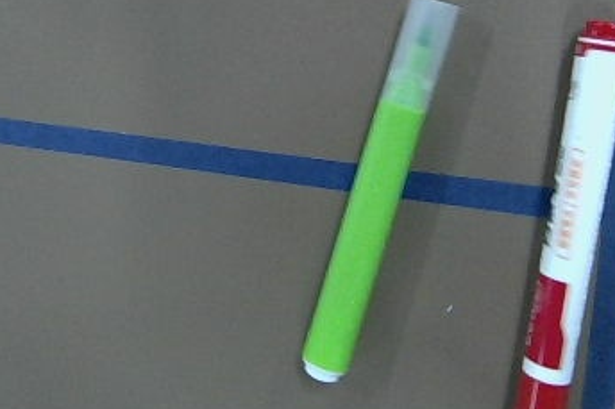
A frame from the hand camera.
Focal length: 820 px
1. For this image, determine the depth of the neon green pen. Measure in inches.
10.7 inches
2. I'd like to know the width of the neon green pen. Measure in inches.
0.7 inches
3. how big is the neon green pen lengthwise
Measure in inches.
5.3 inches
